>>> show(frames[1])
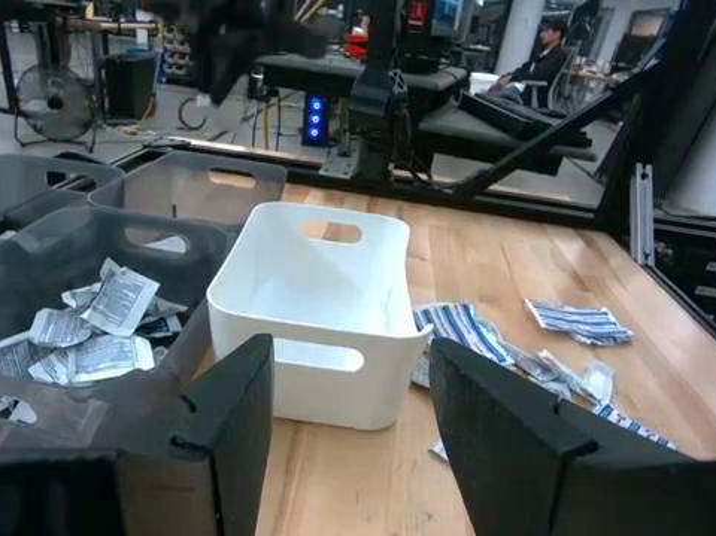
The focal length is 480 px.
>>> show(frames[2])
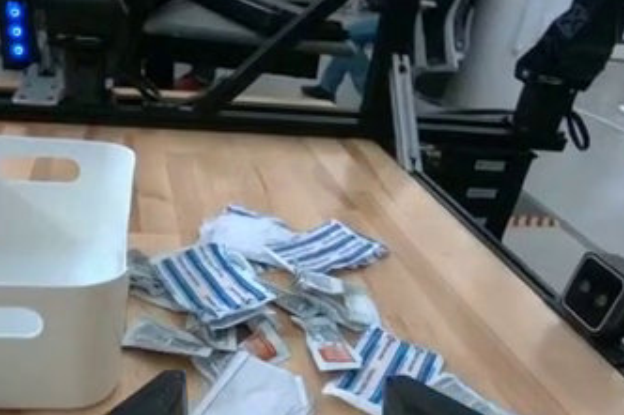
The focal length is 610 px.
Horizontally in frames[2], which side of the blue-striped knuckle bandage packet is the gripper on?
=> right
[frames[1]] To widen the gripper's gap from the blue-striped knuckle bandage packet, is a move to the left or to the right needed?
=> left
